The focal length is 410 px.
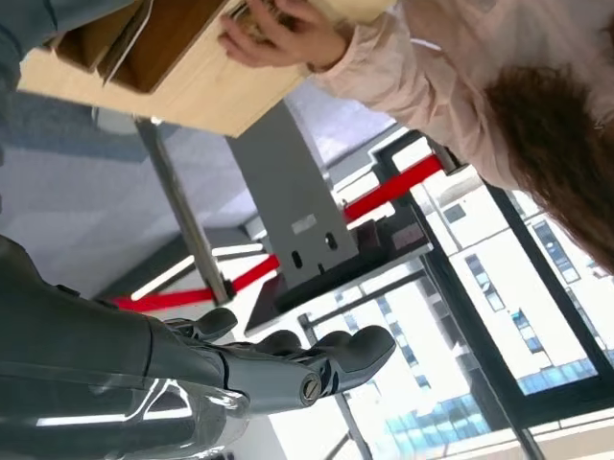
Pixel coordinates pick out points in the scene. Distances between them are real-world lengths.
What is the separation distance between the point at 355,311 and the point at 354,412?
3.178 feet

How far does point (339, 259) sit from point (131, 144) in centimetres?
139.4

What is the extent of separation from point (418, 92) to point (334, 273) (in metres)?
0.509

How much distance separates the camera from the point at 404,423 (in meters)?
3.820

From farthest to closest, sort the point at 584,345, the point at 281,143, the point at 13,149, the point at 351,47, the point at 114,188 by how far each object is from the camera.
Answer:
the point at 584,345 > the point at 114,188 > the point at 13,149 > the point at 281,143 > the point at 351,47

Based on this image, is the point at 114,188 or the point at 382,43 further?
the point at 114,188

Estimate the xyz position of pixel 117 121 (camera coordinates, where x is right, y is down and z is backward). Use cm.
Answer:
(-80.9, -46.6, -171.5)

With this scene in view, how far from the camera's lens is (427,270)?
3.709m

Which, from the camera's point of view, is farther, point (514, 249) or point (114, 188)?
point (514, 249)

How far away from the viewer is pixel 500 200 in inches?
137.81

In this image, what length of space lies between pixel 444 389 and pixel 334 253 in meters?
3.175

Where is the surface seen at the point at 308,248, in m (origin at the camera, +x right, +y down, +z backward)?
(0.002, 0.048, -1.067)

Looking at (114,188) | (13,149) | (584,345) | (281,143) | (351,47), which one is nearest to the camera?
(351,47)

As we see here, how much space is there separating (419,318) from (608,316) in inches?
53.82

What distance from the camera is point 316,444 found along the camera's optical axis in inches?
131.02

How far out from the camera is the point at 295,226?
1.087 metres

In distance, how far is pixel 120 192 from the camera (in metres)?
2.315

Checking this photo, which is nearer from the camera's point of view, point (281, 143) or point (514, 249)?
point (281, 143)

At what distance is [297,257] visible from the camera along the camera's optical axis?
3.521ft

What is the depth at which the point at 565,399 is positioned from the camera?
3.170 metres

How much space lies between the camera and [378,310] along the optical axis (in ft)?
13.043

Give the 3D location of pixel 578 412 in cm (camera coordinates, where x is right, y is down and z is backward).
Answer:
(195.9, 132.7, -308.6)

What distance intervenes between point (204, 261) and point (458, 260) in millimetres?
2723
